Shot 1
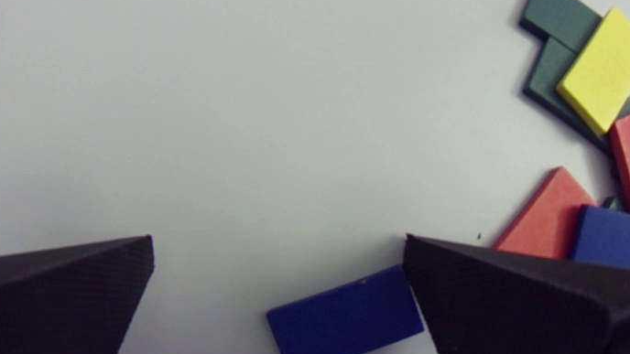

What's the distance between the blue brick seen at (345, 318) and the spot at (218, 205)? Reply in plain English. My estimate is 0.051 metres.
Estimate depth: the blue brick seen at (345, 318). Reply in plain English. 0.115 metres, roughly.
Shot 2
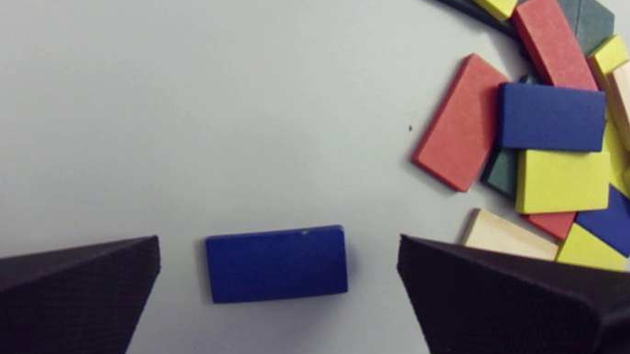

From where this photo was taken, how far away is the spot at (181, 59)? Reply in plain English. Looks like 0.123 metres.
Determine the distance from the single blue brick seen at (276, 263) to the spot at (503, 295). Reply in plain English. I'd say 0.074 metres.
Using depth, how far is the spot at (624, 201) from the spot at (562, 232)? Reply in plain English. They're about 0.038 metres apart.
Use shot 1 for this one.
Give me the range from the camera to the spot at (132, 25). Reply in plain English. Maybe 0.136 metres.
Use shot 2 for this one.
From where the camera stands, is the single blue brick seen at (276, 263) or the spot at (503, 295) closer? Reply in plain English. The spot at (503, 295), I think.
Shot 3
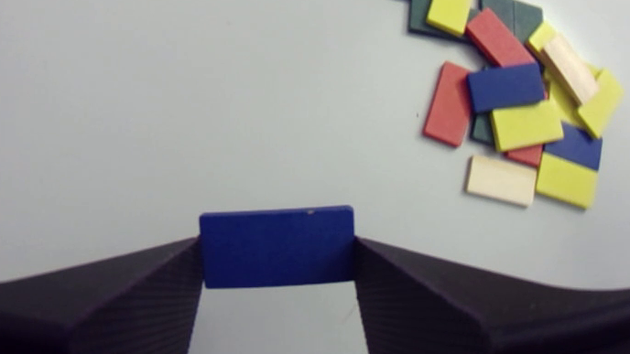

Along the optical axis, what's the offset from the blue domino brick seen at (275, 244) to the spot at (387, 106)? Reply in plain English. It's 0.075 metres deeper.
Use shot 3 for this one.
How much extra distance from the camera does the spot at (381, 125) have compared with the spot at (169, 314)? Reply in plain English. Just about 0.114 metres.
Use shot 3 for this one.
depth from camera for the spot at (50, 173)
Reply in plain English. Approximately 0.210 metres.
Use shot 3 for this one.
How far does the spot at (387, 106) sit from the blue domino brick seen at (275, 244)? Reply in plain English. Around 0.108 metres.
